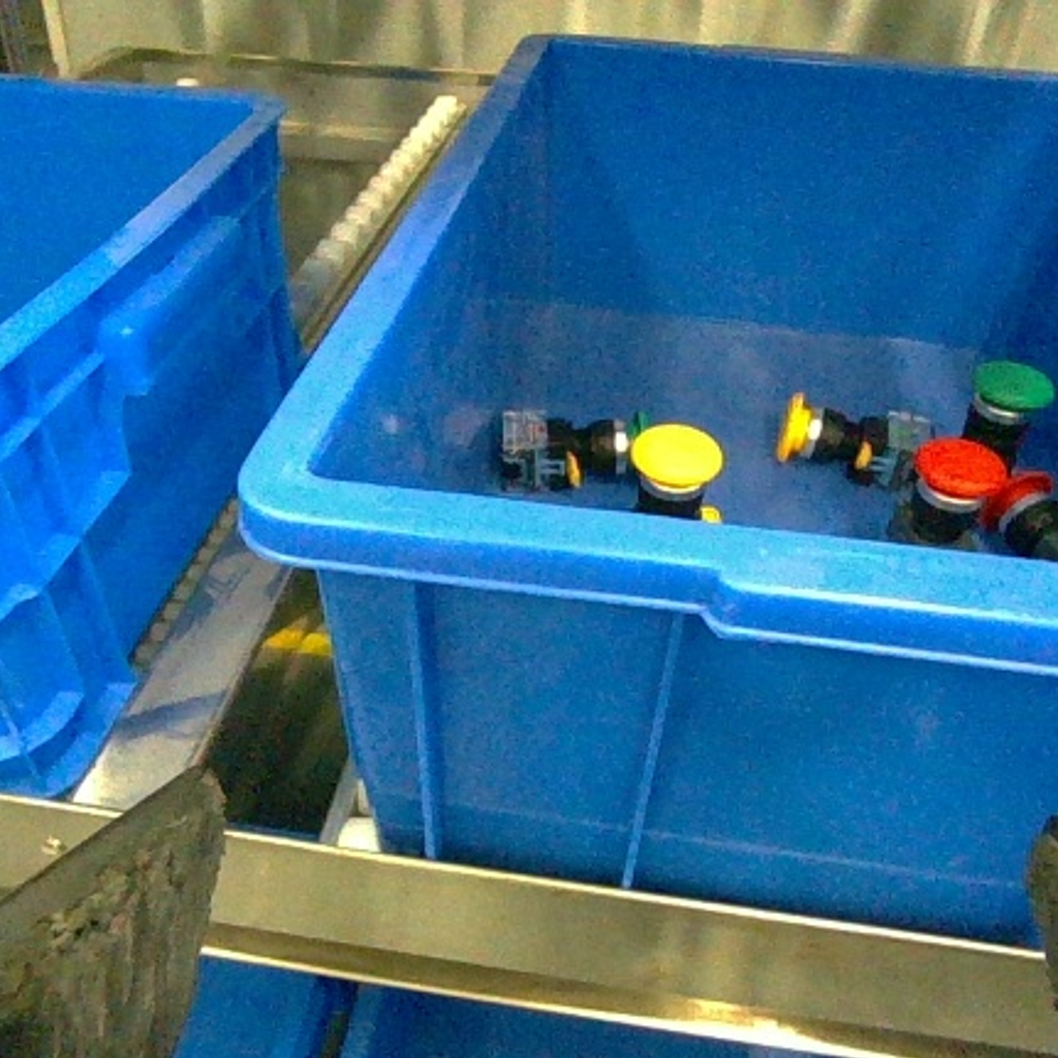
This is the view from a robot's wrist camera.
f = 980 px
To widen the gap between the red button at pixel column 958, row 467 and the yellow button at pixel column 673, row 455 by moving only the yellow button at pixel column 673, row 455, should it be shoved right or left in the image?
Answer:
left
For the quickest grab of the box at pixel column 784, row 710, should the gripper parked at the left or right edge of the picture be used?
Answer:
right
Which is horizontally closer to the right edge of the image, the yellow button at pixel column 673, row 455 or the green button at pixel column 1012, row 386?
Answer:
the green button
